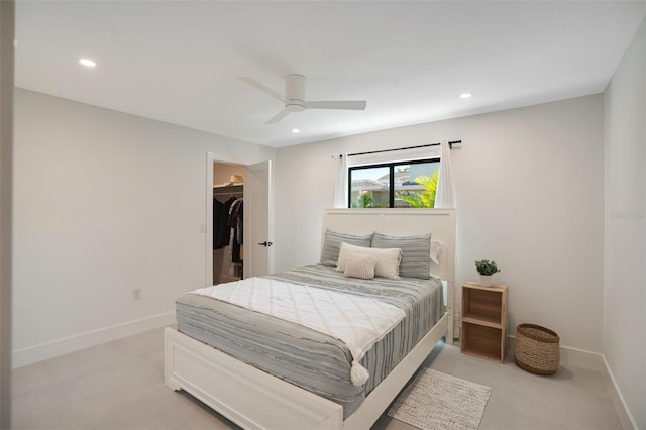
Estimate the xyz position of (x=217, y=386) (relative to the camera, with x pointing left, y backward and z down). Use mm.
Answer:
(698, -1981, 1132)

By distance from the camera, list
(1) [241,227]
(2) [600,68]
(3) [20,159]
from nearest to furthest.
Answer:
(2) [600,68] < (3) [20,159] < (1) [241,227]

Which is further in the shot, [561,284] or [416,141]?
[416,141]

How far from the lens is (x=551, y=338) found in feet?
8.84

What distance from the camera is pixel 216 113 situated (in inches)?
135

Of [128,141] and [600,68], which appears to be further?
[128,141]

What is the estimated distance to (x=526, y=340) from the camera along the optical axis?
8.75 feet

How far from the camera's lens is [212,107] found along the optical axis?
322 centimetres

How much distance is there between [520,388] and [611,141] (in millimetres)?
2152

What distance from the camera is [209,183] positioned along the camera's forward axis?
4.21 meters

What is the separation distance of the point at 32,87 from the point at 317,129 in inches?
114

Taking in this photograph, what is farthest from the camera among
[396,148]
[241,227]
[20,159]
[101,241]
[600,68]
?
[241,227]

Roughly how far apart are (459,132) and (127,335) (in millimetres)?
4417

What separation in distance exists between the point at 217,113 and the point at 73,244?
2.00 meters

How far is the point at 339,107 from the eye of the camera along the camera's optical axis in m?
2.46

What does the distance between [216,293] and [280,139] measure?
2.91 m

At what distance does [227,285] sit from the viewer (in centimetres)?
266

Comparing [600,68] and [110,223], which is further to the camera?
[110,223]

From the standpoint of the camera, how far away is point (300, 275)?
324 centimetres

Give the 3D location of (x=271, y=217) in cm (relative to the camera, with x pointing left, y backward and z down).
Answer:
(75, -431, 4)

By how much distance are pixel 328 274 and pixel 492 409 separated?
1804 millimetres

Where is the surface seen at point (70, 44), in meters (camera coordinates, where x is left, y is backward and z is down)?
(1.71, -2.03, -1.15)

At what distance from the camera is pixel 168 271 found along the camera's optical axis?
377 centimetres
